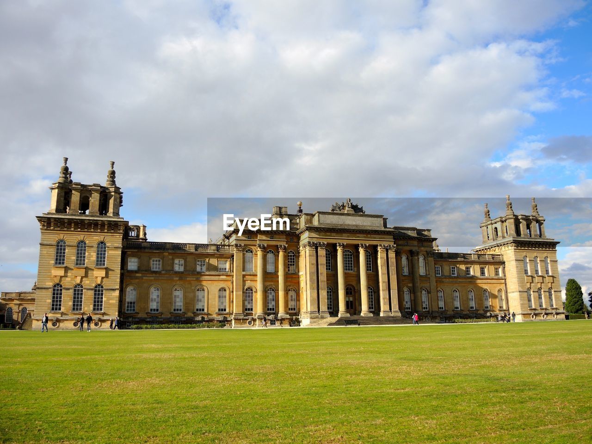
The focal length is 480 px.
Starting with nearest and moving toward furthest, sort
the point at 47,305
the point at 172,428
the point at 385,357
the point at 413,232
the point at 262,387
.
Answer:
1. the point at 172,428
2. the point at 262,387
3. the point at 385,357
4. the point at 47,305
5. the point at 413,232

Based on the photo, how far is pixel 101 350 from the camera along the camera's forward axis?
1955 cm

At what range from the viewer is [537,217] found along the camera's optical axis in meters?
72.0

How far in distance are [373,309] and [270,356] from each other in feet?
143

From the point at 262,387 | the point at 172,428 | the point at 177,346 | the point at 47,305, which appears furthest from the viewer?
the point at 47,305

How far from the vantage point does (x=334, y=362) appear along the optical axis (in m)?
15.2

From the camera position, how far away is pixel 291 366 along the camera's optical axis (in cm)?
1417

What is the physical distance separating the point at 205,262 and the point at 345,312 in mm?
17514

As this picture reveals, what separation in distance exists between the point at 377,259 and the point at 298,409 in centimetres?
5124

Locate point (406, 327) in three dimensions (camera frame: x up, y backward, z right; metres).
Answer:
(-9.15, -41.84, 9.59)

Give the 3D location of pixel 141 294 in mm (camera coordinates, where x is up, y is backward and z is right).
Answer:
(-8143, -53781, -17295)

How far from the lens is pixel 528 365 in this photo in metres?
13.7

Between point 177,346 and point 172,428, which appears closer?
point 172,428

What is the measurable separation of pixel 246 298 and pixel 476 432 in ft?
164

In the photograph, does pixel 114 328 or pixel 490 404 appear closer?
pixel 490 404

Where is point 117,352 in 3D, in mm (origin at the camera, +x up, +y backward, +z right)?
(-5096, -18766, -6955)

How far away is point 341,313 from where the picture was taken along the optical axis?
5494 cm

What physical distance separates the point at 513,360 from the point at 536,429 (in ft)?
25.0

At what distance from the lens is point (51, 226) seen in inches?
1869

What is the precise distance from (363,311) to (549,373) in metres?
44.3

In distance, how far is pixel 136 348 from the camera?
2109 centimetres

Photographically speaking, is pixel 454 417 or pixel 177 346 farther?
pixel 177 346

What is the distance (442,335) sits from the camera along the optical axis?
27984mm
